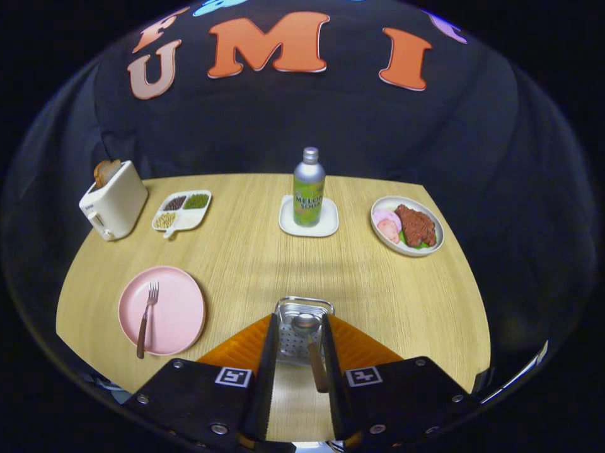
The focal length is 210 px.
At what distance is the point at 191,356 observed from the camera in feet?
0.797

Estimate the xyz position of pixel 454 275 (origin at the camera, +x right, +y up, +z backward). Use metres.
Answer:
(0.340, -0.120, -0.357)

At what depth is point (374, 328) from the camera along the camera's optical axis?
29.0 cm

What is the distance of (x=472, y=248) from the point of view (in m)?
0.562

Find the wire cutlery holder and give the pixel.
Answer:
(290, 342)

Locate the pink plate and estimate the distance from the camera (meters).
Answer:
(179,311), 0.300 meters

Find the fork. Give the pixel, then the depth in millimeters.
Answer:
(147, 317), 277 millimeters

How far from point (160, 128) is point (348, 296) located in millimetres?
924

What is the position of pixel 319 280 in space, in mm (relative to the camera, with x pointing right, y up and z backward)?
(31, -113, -367)

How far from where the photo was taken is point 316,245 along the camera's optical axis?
0.430m

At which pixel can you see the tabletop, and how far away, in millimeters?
(245, 251), 421 millimeters

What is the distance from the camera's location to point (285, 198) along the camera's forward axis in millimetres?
544

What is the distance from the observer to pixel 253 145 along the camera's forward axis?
0.655 meters

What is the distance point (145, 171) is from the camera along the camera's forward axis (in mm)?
788

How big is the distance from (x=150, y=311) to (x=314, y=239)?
393 mm

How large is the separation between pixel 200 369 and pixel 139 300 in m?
0.394

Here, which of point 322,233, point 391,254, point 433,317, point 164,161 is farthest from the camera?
point 164,161

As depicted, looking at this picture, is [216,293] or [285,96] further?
[285,96]

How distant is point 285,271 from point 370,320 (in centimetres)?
18.9

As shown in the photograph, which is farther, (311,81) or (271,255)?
(311,81)

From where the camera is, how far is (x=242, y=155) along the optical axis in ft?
2.267
